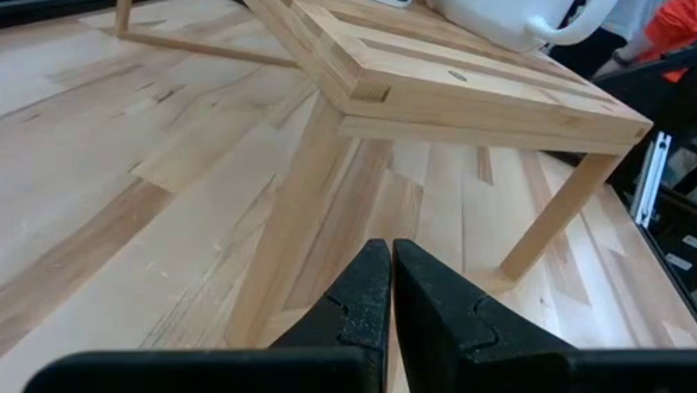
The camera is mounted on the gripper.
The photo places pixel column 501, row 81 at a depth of 21.4 centimeters.
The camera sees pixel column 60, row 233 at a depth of 25.5 centimeters.
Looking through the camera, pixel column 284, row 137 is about 44.8 centimeters away.
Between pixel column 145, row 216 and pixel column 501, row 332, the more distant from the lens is pixel column 145, row 216.
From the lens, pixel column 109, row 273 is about 24.7 centimeters away.
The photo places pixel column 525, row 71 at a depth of 25.7 centimeters.
